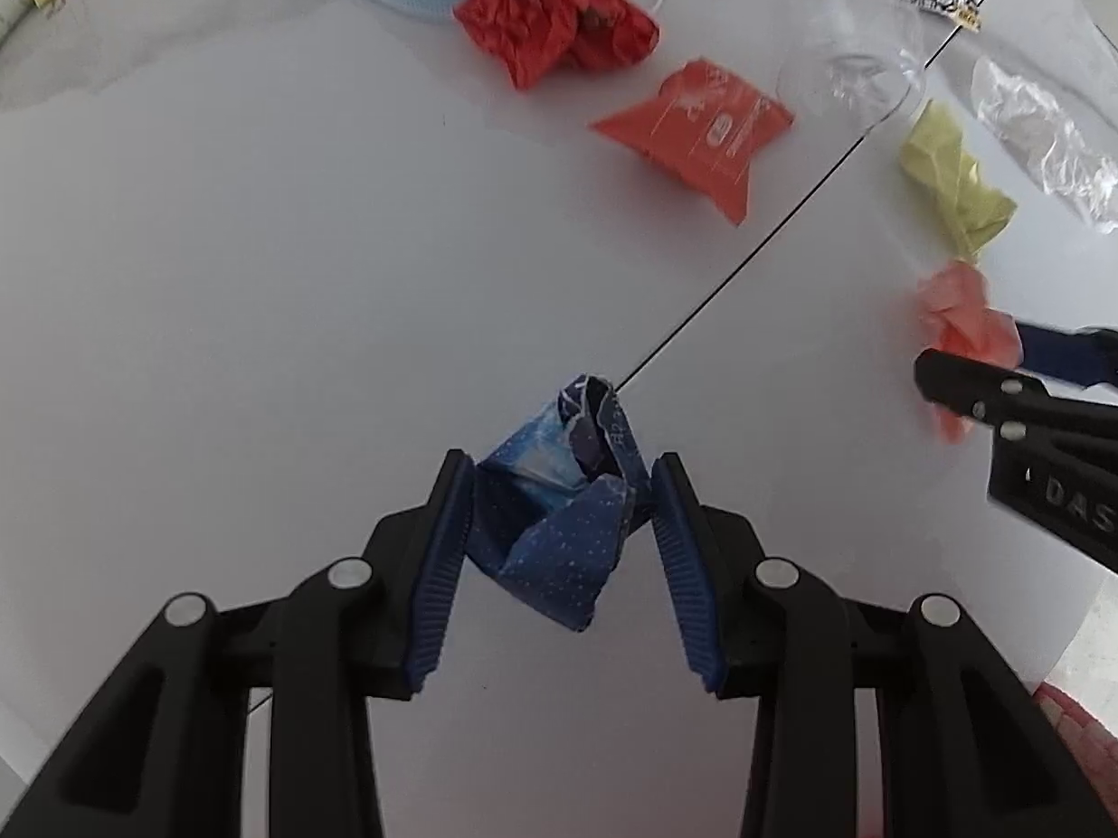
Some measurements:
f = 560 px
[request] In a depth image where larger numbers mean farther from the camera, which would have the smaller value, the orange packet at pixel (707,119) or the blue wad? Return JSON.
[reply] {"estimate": "the blue wad"}
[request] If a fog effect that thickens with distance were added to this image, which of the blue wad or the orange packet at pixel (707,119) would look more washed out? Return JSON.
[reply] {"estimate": "the orange packet"}
